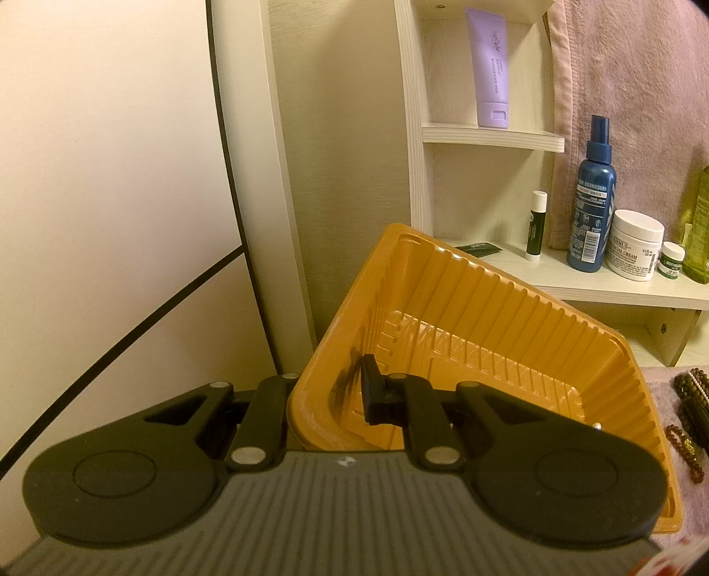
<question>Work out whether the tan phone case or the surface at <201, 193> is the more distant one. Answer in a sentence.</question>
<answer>The camera can't see the tan phone case from here.</answer>
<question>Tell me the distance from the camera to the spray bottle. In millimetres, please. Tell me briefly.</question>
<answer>Around 255 mm.</answer>
